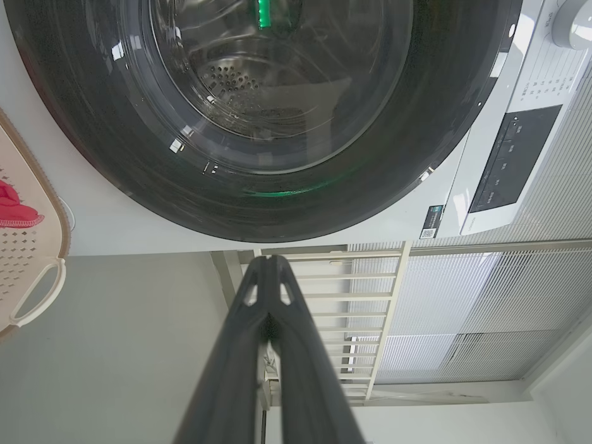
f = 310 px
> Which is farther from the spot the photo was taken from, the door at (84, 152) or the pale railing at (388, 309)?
pale railing
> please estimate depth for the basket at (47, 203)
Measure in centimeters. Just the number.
39.3
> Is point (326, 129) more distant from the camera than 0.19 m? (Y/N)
Y.
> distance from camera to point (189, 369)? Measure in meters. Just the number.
1.213
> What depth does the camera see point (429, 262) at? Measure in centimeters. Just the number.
172.3
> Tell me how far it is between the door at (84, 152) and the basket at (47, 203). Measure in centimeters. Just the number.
13.3
